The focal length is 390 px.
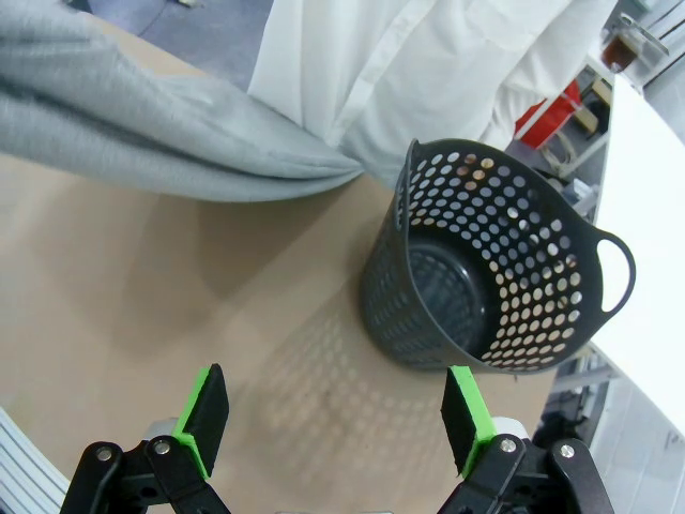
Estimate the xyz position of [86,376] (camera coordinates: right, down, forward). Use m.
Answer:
(-0.311, 0.131, 0.385)

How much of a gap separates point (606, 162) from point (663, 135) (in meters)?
0.574

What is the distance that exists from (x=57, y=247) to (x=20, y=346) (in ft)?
0.470

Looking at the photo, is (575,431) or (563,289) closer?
(563,289)

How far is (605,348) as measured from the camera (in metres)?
0.590

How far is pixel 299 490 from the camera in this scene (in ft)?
1.321

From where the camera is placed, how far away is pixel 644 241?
2.417ft

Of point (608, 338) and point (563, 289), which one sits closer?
point (563, 289)

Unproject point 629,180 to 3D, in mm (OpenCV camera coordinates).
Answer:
(760, -234, 813)

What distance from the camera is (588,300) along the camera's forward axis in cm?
36.6

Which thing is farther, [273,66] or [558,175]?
[558,175]

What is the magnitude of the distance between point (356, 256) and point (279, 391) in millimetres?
206

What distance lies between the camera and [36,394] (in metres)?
0.357

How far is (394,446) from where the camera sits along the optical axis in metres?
0.448

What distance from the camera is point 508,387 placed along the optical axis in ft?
1.680

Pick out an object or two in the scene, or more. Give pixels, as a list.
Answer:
- black mesh basket [503, 269]

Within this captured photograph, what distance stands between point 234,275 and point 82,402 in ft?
0.834

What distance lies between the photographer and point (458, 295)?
21.25 inches
